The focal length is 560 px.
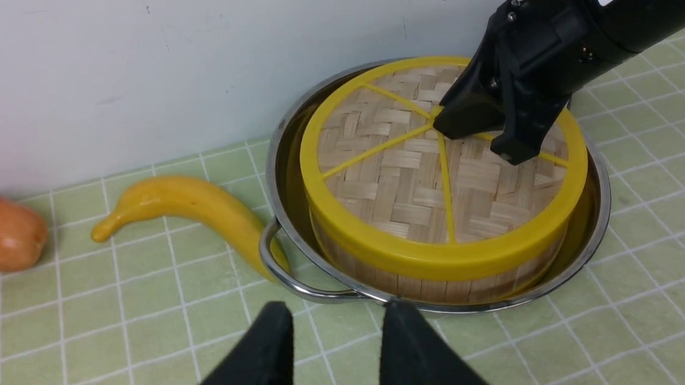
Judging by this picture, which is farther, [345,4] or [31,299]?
[345,4]

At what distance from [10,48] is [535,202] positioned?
1.352 feet

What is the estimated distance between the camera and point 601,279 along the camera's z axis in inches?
19.14

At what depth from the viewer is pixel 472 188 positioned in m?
0.407

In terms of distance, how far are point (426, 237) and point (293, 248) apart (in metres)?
0.148

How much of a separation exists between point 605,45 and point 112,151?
1.415 feet

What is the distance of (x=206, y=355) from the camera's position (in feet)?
1.414

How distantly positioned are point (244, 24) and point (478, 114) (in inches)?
8.76

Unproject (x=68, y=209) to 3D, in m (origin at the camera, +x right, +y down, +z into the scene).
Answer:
(-0.261, 0.016, 0.524)

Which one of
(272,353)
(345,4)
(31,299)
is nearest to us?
(272,353)

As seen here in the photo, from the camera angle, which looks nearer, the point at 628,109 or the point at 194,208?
the point at 194,208

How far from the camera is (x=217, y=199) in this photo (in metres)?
0.494

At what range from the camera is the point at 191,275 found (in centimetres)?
47.9

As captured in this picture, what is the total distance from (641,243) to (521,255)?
0.635 feet

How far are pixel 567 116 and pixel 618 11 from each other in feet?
0.585

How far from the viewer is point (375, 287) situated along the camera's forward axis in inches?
16.43

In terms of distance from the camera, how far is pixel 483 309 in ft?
1.252

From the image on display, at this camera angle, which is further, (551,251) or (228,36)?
(228,36)

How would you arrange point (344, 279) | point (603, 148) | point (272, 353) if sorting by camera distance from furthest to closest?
point (603, 148), point (344, 279), point (272, 353)

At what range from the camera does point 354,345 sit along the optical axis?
0.438 m

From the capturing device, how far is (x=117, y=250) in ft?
1.623

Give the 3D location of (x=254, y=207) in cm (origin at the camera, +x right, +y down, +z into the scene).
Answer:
(-8.4, 1.4, 52.8)

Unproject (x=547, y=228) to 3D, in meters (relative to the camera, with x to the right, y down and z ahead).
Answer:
(0.143, 0.025, 0.392)
